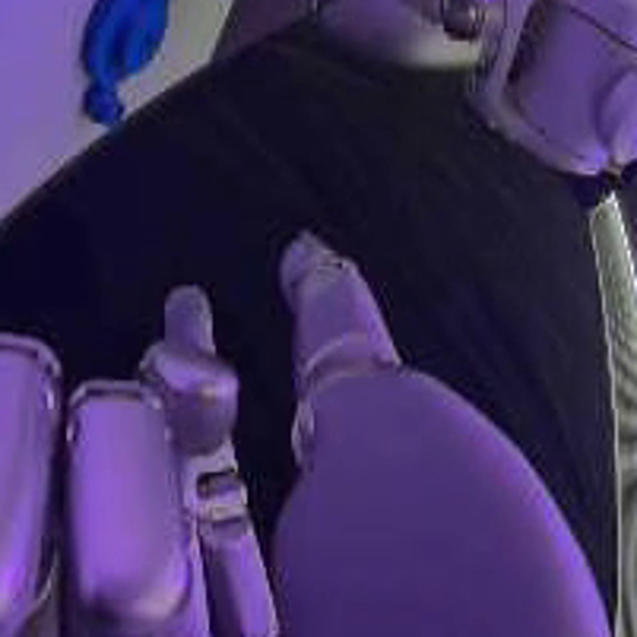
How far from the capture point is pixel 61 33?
0.555ft

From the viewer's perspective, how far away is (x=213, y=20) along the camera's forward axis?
12.61 inches

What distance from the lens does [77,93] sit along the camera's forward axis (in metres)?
0.214

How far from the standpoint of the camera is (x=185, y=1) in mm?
261

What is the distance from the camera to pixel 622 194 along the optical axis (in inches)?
92.00

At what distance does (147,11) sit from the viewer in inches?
7.81

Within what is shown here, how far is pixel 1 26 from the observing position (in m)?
0.130
